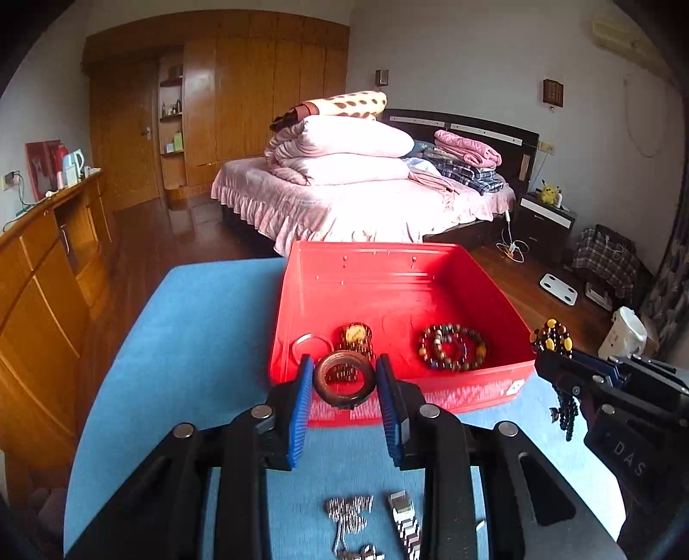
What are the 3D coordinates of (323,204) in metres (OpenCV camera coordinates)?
(-0.076, -0.316, 0.907)

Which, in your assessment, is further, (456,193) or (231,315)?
(456,193)

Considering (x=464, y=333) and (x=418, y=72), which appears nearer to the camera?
(x=464, y=333)

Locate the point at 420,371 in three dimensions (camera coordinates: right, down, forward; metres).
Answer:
(0.079, 0.082, 0.262)

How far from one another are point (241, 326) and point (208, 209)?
2.524 metres

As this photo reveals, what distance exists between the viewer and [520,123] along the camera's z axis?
1.597 meters

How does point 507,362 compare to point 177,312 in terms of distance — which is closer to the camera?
point 507,362

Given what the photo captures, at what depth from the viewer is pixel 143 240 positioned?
1.723 meters

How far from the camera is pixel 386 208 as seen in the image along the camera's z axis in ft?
3.320

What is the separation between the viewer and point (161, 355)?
25.0cm

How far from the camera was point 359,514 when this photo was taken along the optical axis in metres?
0.144

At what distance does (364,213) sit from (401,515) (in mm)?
942

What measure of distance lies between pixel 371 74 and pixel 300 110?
2.766m

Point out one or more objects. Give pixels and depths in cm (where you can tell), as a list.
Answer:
- blue table [193,327]: 29.3 cm
- metal watch [405,525]
- brown wooden bangle [344,384]
- bed [366,198]: 97.8 cm
- clear bangle [310,344]
- red box [473,387]: 19.1 cm

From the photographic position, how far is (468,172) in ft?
4.752

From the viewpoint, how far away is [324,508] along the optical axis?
0.488 ft

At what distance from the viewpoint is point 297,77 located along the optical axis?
100.06 inches

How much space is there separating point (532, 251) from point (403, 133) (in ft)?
4.532
